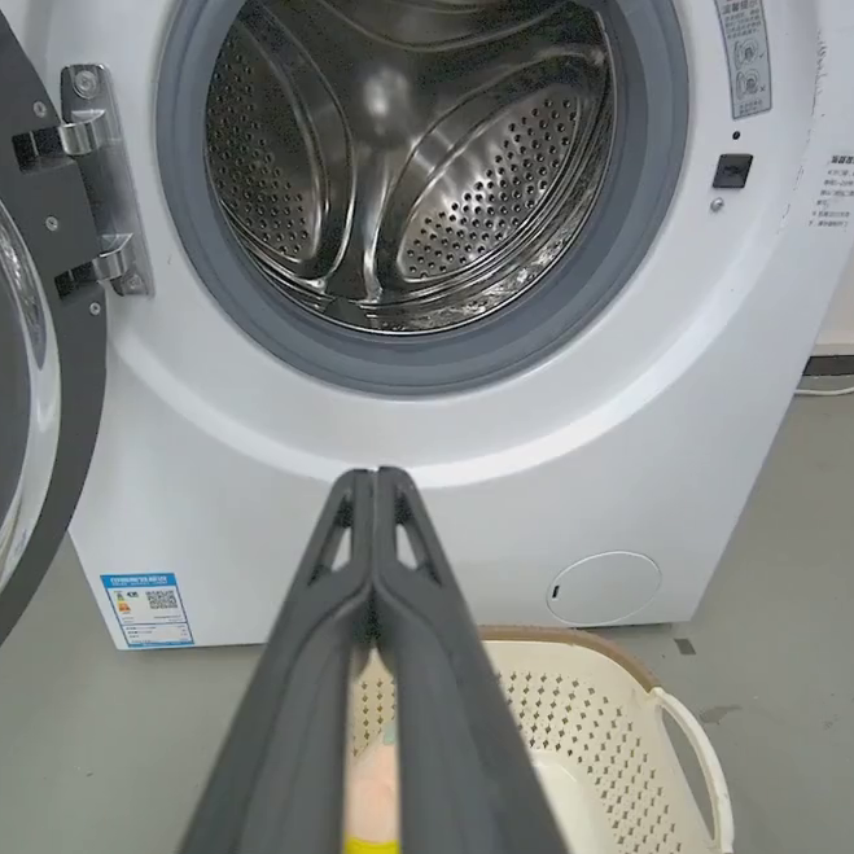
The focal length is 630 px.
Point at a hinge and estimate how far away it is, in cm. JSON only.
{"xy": [91, 131], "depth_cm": 36.3}
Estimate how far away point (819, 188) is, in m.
0.400
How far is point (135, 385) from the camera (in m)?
0.460
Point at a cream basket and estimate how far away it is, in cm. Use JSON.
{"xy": [586, 697], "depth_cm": 52.3}
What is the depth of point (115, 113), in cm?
37.2
